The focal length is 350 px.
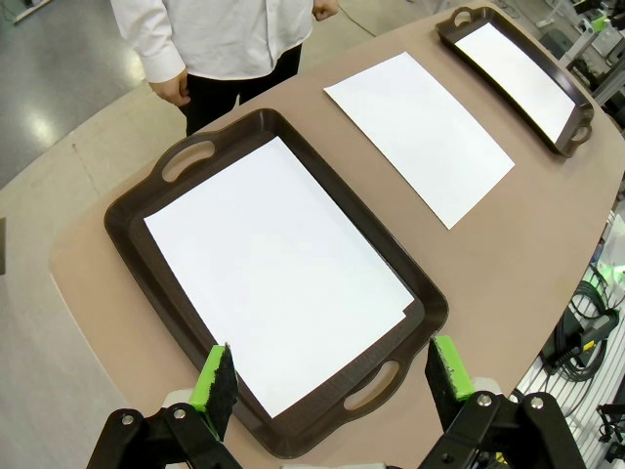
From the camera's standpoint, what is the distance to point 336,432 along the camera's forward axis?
0.397 m

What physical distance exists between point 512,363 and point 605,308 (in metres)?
0.475

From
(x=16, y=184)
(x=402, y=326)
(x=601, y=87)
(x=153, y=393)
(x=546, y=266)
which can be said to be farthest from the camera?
(x=601, y=87)

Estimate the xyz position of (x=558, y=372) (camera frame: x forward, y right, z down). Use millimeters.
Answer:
(602, 519, 262)

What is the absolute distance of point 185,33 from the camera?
516mm

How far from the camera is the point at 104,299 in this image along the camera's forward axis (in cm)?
39.4

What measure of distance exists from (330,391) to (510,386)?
27.4 centimetres

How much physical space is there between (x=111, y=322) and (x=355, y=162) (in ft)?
1.318

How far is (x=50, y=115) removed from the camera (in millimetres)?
1286

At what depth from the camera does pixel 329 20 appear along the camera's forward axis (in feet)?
5.805

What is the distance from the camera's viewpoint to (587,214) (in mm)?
561

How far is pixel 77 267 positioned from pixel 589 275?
1.037m

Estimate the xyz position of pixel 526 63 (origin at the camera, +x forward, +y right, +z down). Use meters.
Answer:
(0.653, 0.502, -0.450)

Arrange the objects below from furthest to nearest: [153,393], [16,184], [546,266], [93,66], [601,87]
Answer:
1. [601,87]
2. [93,66]
3. [16,184]
4. [546,266]
5. [153,393]

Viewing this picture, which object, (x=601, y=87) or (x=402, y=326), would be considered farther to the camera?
(x=601, y=87)

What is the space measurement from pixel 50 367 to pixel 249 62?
128.3 cm

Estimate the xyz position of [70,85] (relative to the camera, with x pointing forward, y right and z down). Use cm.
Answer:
(134.6, -126.1, -84.7)

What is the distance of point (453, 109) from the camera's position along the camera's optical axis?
56.5 cm

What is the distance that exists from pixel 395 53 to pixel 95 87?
1527 millimetres

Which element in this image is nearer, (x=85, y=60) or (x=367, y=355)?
(x=367, y=355)

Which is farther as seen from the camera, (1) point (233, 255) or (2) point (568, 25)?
(2) point (568, 25)

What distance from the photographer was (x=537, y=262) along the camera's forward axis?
50.7 centimetres

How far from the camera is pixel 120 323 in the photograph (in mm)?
389
